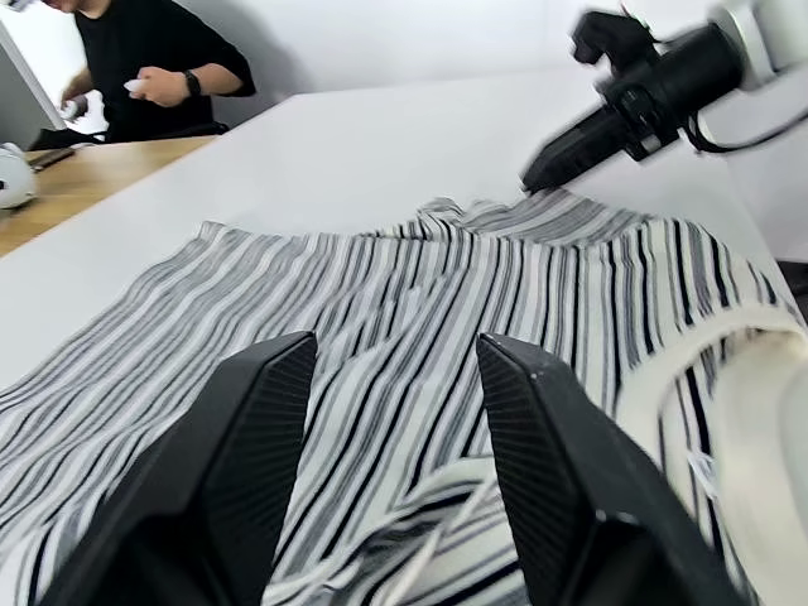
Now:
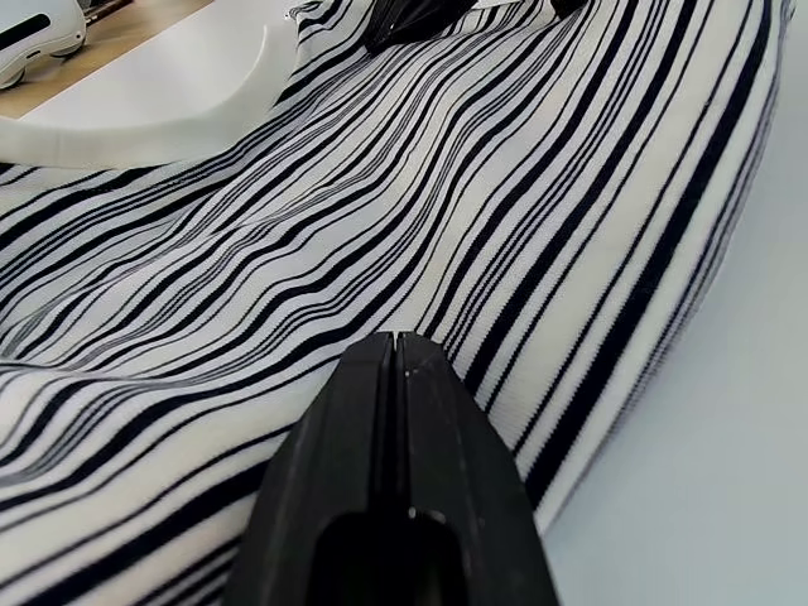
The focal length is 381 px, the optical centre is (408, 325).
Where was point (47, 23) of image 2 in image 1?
[3, 185]
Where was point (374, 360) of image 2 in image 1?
moved
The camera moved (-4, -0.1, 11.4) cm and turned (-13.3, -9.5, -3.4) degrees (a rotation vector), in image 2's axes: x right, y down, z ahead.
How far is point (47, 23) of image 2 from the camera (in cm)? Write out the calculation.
In image 1: (3, 185)
Lens distortion: too large to triangulate
Depth by eye ≈ 41.0 cm
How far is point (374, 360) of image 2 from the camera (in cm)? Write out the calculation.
In image 1: it moved, so can't triangulate
Depth by eye ≈ 7.8 cm
